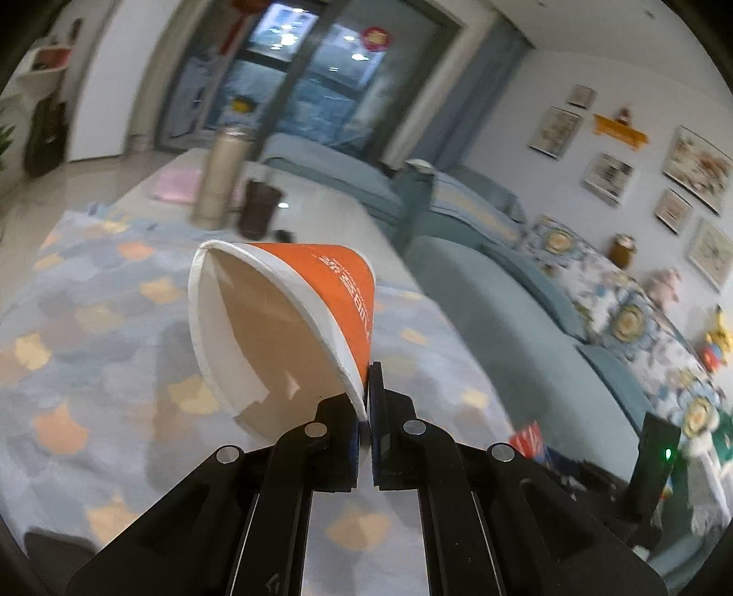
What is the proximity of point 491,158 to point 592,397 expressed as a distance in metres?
2.100

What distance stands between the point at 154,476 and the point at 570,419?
798mm

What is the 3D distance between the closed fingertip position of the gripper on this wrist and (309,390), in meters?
0.032

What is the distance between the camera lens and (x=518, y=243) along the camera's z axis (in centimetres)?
138.8

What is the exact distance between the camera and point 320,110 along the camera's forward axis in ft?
6.579

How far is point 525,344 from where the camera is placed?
0.712m

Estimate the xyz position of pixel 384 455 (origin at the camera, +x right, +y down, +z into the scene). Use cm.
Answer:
(0.5, 4.4, 7.4)

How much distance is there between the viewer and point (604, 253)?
3.841ft

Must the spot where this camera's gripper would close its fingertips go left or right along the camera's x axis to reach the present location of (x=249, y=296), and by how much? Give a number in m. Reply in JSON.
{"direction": "left", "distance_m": 0.057}

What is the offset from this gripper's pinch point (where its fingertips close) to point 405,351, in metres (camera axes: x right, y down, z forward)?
(0.060, 0.038, 0.302)

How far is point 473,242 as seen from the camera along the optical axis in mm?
1289

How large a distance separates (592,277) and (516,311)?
57.7cm

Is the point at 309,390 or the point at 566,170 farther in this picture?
the point at 566,170

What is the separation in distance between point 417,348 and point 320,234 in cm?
35.1

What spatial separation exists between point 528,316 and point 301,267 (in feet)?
3.179

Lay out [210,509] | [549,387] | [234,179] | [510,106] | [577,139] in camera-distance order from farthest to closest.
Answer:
[510,106]
[577,139]
[549,387]
[234,179]
[210,509]

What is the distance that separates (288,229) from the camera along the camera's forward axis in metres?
0.581

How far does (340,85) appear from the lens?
1878mm

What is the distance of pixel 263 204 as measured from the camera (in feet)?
1.454

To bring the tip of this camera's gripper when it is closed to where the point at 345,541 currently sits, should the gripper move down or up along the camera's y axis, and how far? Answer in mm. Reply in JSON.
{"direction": "down", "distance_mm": 162}

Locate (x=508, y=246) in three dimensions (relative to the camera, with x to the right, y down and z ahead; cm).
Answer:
(73.1, -30.0, 131.2)

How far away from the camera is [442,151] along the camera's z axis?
2.177m

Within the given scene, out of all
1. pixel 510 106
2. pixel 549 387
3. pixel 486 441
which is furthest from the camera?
pixel 510 106

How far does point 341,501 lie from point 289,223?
55.7cm

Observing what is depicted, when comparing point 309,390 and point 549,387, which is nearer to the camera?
point 309,390

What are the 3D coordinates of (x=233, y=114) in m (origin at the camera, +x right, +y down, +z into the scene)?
(-1.544, -2.200, 2.455)

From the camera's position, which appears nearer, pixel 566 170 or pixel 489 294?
pixel 489 294
